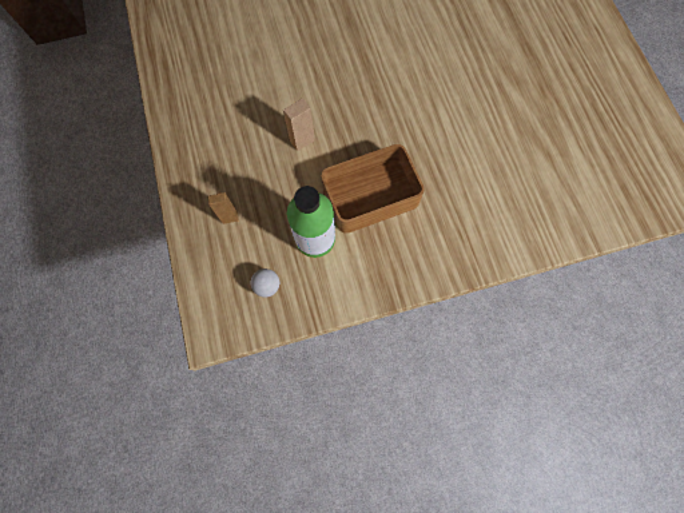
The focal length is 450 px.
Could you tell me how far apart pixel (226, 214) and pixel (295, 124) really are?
around 6.4 in
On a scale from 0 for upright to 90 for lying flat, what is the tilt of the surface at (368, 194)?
around 90 deg
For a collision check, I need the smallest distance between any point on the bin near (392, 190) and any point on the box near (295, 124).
around 2.8 in
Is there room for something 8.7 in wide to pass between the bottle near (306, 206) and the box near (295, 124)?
no
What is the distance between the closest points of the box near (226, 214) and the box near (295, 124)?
around 5.4 in
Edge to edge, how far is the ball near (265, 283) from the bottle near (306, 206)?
around 1.9 in
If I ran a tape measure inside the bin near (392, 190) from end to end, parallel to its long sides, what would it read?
around 4.9 in
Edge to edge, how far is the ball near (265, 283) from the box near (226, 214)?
around 3.6 in
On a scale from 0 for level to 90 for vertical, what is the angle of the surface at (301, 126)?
around 90 deg
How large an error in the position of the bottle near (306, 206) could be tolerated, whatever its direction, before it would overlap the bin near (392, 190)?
around 0.3 in
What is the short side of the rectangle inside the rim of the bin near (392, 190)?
around 3.3 in
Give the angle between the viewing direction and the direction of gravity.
around 17 deg
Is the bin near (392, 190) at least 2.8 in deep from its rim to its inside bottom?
no
